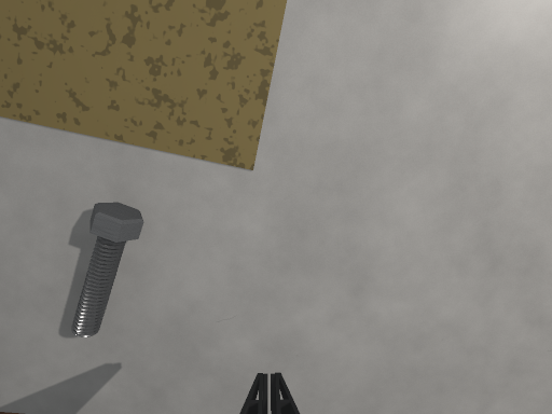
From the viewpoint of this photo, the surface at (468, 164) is 24 centimetres away.
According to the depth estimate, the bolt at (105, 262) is 23 centimetres from the camera.
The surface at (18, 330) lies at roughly 27 centimetres from the camera.
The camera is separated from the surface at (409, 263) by 26 centimetres.
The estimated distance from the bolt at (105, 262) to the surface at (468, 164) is 27 centimetres.
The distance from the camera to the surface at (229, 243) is 25 centimetres.
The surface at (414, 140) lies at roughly 23 centimetres from the camera.
